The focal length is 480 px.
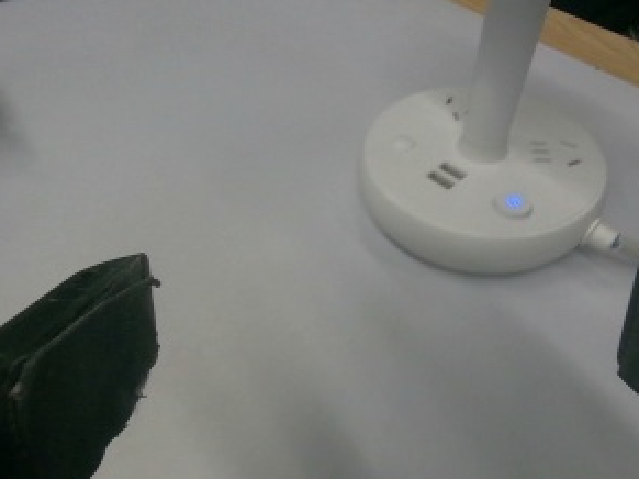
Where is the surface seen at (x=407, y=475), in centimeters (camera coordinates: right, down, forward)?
(3.0, 8.2, 16.2)

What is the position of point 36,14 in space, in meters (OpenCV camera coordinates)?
(-0.246, -0.196, 0.424)

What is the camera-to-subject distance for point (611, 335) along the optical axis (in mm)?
192

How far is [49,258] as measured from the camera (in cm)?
23.9

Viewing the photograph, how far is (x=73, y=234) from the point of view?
0.248 meters

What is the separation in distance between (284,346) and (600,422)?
0.405 feet

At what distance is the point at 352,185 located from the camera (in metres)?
0.260

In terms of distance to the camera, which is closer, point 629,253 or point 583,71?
point 629,253

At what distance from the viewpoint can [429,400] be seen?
7.05 inches

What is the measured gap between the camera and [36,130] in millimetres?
310

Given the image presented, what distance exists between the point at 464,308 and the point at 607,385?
61 mm

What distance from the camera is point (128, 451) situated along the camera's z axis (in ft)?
0.572

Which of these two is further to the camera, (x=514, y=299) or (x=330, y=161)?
(x=330, y=161)

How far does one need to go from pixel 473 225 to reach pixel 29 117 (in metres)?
0.293

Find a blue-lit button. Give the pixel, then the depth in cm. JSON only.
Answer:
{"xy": [512, 205], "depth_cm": 20.1}

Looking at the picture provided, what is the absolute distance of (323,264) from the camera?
0.226 m

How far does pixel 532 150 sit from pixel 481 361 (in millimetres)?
105
